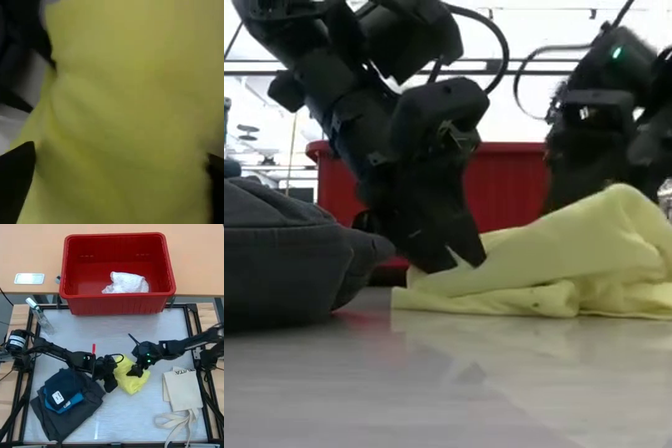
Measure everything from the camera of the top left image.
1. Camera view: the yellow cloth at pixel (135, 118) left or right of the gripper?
right
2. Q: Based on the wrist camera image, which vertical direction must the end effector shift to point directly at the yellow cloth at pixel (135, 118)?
up
